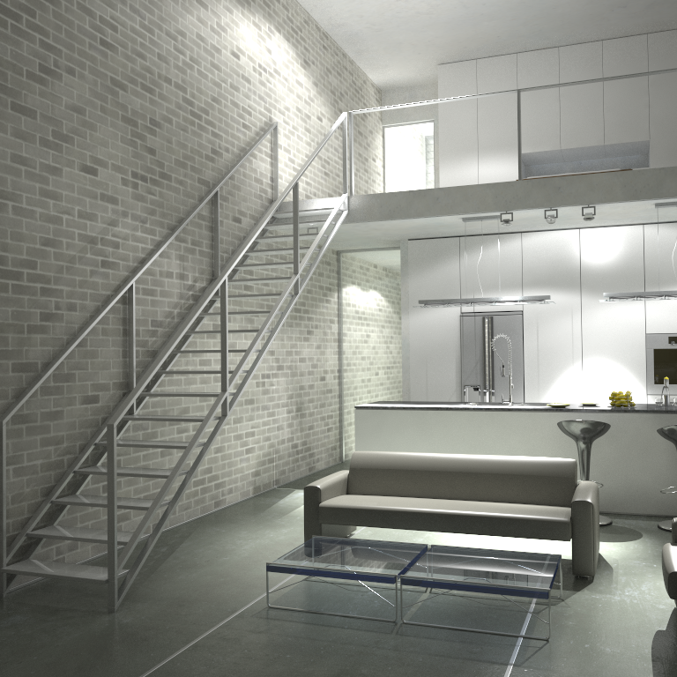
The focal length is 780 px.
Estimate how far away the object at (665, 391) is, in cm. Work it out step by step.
Endpoints: (664, 376), (665, 406)
Physical size ≈ 29.6 cm
Apparent size = √((665 − 664)² + (406 − 376)²) = 30 px
Depth = focal length × physical size ÷ apparent size = 780 × 29.6 ÷ 30 = 769.6 cm
